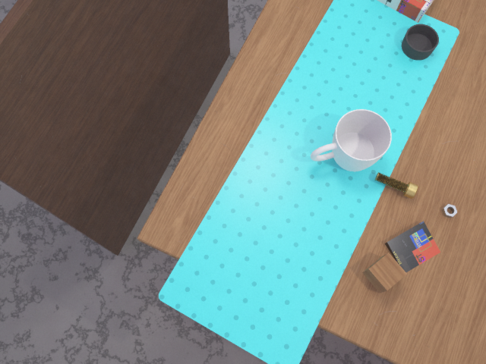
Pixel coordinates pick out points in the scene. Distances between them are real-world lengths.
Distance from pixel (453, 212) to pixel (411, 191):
80 millimetres
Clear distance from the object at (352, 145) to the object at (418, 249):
119 millimetres
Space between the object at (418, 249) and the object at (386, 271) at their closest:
11 millimetres
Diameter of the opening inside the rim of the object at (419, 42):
54 millimetres
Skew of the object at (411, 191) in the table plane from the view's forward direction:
65°
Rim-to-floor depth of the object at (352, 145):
71 millimetres
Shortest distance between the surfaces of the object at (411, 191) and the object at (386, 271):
108 millimetres
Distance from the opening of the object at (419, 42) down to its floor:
24 millimetres
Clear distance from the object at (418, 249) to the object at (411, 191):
41 millimetres
